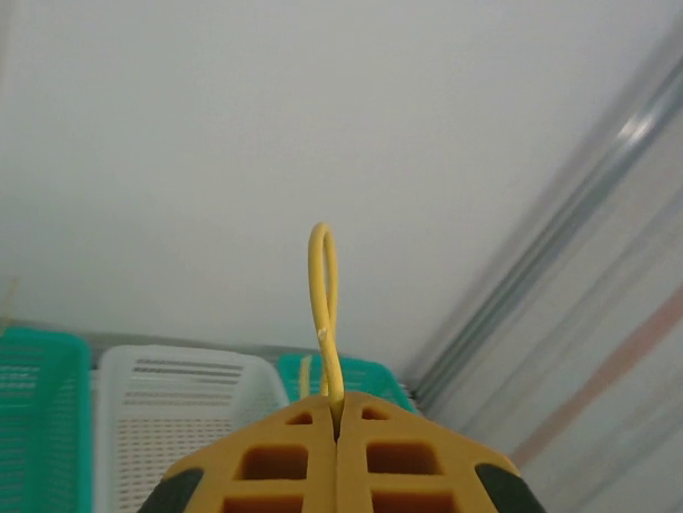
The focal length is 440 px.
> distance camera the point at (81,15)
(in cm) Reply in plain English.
The estimated depth of the point at (81,15) from the camera is 45.7 centimeters.
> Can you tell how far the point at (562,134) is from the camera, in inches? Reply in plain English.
The distance from the camera to the point at (562,134) is 33.0 inches.
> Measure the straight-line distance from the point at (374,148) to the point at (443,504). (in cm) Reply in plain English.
The segment joining the point at (374,148) and the point at (443,504) has a length of 66.4 centimeters.
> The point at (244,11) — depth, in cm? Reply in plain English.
The depth of the point at (244,11) is 51.2 centimeters.
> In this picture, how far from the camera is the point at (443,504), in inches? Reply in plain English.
The camera sees the point at (443,504) at a depth of 2.4 inches.
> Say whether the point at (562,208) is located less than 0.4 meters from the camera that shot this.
Nope.
